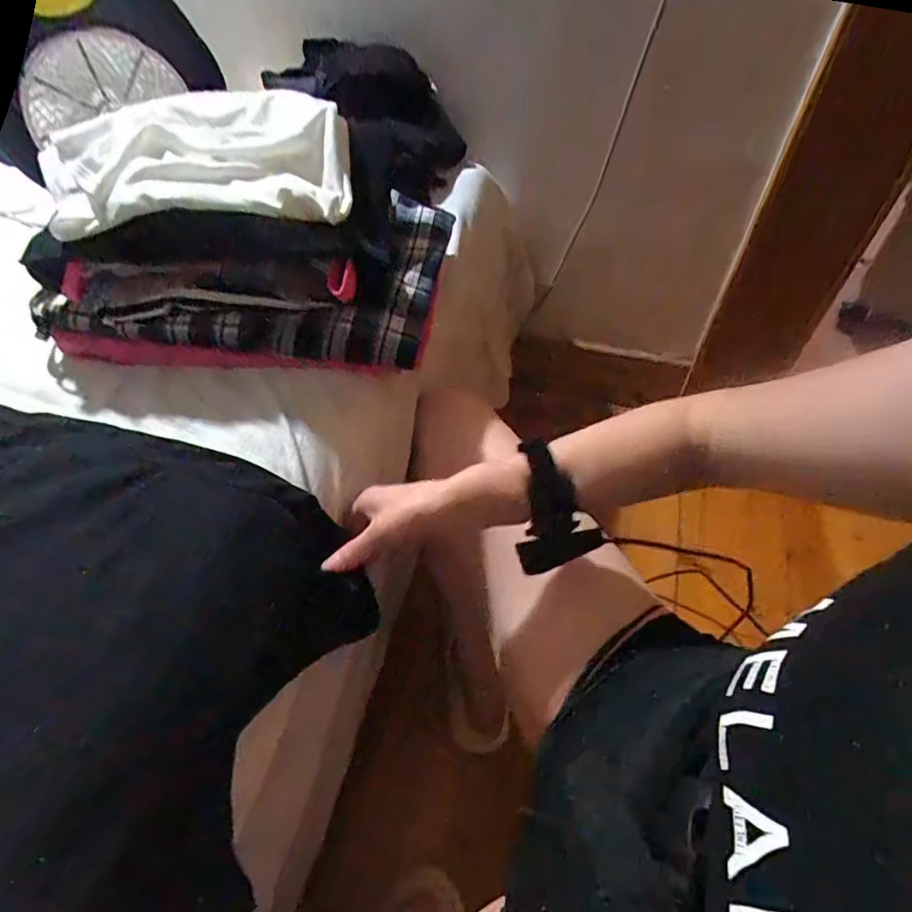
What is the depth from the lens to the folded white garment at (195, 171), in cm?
46.0
